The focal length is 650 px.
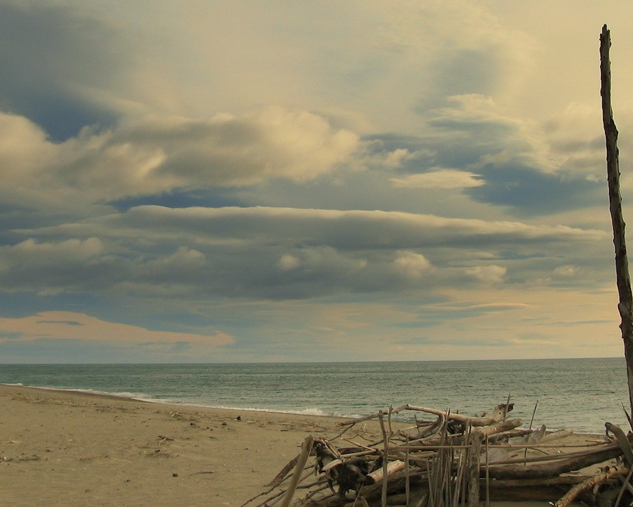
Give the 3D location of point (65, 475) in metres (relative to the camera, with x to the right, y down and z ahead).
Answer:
(-4.59, 4.09, 12.16)

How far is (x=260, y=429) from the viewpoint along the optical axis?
20.0 m

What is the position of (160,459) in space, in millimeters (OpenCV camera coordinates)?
(-3302, 4395, 14024)

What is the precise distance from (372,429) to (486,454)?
1386cm

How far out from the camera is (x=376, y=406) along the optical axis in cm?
3537

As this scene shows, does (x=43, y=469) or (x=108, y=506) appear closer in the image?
(x=108, y=506)

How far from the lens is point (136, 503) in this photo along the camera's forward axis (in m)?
10.0

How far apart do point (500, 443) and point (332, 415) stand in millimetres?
18947

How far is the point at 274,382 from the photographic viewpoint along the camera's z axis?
2651 inches

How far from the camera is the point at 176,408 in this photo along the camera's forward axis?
30.1 metres

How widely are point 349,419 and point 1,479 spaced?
1461 centimetres

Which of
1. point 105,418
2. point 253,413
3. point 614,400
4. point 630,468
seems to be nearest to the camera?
point 630,468

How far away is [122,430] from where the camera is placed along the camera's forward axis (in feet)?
59.8

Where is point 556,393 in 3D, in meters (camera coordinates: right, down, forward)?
(16.53, 9.68, 44.08)

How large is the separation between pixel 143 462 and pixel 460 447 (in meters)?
8.36

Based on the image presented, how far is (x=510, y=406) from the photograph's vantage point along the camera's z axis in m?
11.1

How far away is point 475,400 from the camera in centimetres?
4231

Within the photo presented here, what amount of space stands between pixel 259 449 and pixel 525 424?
16777 millimetres

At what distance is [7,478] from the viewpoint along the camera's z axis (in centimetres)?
1185

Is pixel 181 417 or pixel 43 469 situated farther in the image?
pixel 181 417

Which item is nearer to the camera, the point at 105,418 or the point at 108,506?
the point at 108,506

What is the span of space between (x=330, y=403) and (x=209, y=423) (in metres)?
18.9

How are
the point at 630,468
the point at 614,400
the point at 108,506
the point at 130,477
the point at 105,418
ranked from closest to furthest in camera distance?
the point at 630,468 → the point at 108,506 → the point at 130,477 → the point at 105,418 → the point at 614,400
